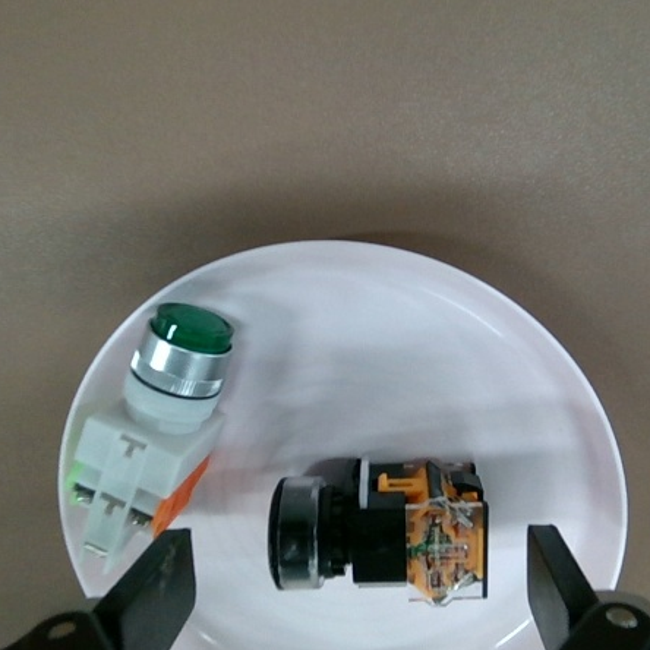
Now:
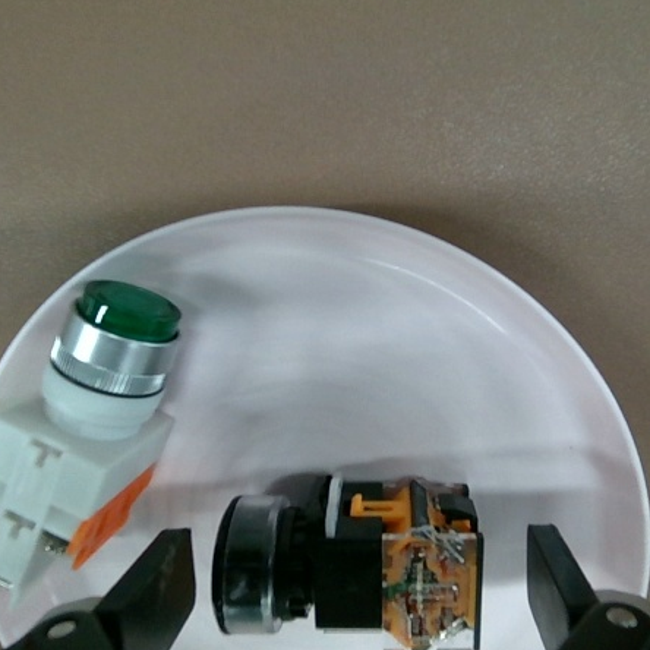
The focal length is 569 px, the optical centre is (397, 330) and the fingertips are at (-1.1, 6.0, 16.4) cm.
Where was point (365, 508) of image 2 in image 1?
[390, 485]
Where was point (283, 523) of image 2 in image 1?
[323, 498]
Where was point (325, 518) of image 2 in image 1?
[359, 493]
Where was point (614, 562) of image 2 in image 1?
[597, 515]
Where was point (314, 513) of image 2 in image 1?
[348, 489]
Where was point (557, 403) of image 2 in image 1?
[545, 391]
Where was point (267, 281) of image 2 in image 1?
[302, 299]
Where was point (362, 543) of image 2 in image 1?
[389, 512]
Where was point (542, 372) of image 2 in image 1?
[533, 367]
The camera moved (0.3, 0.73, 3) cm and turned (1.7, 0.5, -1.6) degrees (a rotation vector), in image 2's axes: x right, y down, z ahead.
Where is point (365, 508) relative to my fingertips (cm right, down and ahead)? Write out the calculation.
Match in image 1: (390, 485)
Lens distortion: small
Without the rotation = (390, 485) rotated by (-1.7, -0.5, 1.6) degrees = (380, 503)
Parallax in x = 380 − 365 = 15 px
Pixels from centre = 380 − 397 = -17 px
Depth = (focal length × move right − pixels from centre × move ahead) ÷ parallax = (569 × 0.3 − (-17) × 3) ÷ 15 = (170.7 − (-51)) ÷ 15 = 221.7 ÷ 15 = 14.8 cm
Right of the camera = (x − centre x) × depth ÷ focal length = (365 − 397) × 14.8 ÷ 569 = -0.8 cm
Down from the camera = (y − centre y) × depth ÷ focal length = (508 − 330) × 14.8 ÷ 569 = 4.6 cm
From the fingertips = (right, down, depth) − fingertips = (-0.8, 4.6, 14.8) − (-1.1, 6.0, 16.4) = (0.3, -1.4, -1.6) cm
Is that point where the fingertips would close? maybe
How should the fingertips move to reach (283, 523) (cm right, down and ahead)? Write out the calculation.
Match in image 1: (323, 498)
Lens distortion: small
Without the rotation = (323, 498) rotated by (-1.7, -0.5, 1.6) degrees = (312, 515)
Parallax in x = 312 − 283 = 29 px
Pixels from centre = 312 − 397 = -85 px
Depth = (focal length × move right − pixels from centre × move ahead) ÷ parallax = (569 × 0.3 − (-85) × 3) ÷ 29 = (170.7 − (-255)) ÷ 29 = 425.7 ÷ 29 = 14.7 cm
Right of the camera = (x − centre x) × depth ÷ focal length = (283 − 397) × 14.7 ÷ 569 = -2.9 cm
Down from the camera = (y − centre y) × depth ÷ focal length = (523 − 330) × 14.7 ÷ 569 = 5.0 cm
From the fingertips = (right, down, depth) − fingertips = (-2.9, 5.0, 14.7) − (-1.1, 6.0, 16.4) = (-1.8, -1.0, -1.7) cm
Is that point where the fingertips would close? maybe
